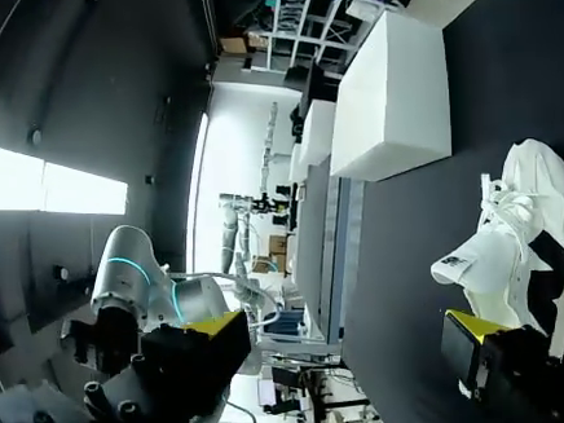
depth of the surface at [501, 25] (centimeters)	25
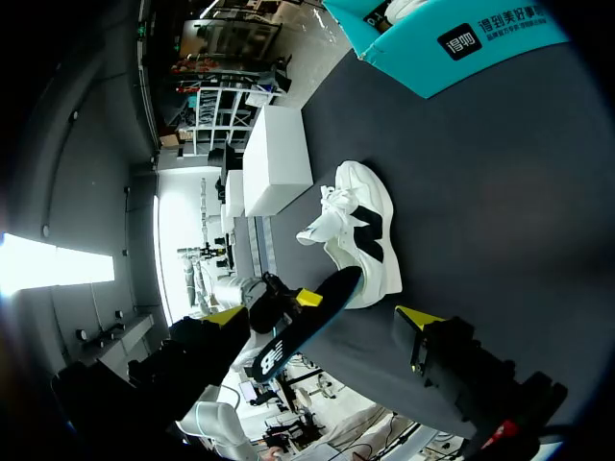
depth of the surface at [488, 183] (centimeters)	20
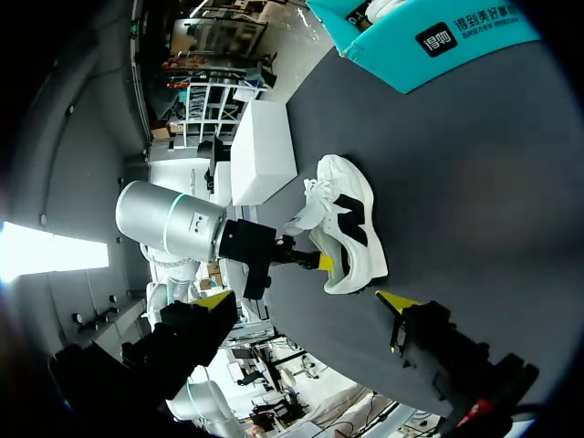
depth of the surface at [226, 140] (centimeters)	425
